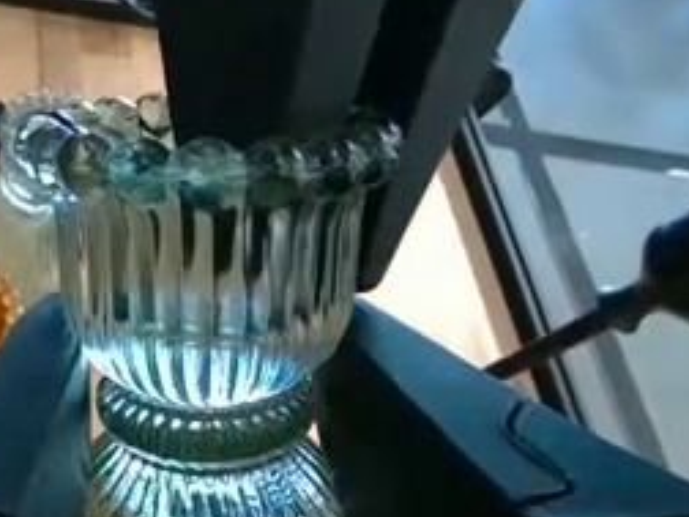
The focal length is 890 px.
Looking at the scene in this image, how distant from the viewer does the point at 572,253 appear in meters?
2.189

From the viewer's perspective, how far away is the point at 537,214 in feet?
7.184

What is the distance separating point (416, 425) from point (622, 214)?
2.373 meters

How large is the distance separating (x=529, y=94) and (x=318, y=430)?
2403mm

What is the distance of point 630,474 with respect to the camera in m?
0.073

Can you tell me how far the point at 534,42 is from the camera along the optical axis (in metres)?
2.567

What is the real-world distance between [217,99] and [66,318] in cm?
2.9

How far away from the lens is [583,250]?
2.214 meters

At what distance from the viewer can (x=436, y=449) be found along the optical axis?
79mm

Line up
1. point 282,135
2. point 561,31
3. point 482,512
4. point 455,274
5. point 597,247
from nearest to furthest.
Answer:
point 482,512 → point 282,135 → point 455,274 → point 597,247 → point 561,31

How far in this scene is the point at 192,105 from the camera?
9.7 cm

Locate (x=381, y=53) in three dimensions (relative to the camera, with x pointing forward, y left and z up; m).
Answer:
(0.106, -0.004, 0.024)

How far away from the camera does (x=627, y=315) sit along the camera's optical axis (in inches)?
9.11

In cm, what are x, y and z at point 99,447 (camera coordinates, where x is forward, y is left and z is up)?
(9.8, 2.7, -2.1)

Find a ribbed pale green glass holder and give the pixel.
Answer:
(206, 288)

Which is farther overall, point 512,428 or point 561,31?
point 561,31
